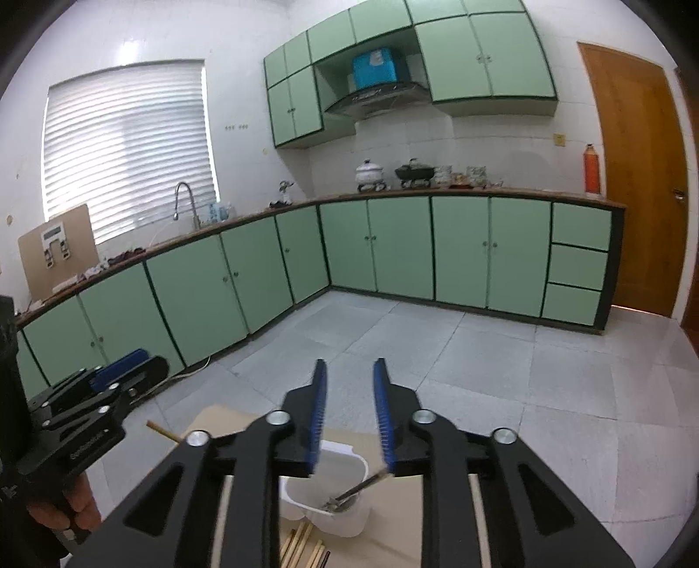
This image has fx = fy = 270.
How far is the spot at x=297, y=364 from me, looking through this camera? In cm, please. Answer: 144.0
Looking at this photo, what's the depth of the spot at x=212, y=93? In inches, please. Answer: 62.0
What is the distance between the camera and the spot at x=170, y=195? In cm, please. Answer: 157.4
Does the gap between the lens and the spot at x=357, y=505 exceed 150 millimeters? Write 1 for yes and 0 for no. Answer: 1
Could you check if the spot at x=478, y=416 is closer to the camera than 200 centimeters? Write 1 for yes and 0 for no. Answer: 1
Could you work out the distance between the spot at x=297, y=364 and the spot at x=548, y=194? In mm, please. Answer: 1676
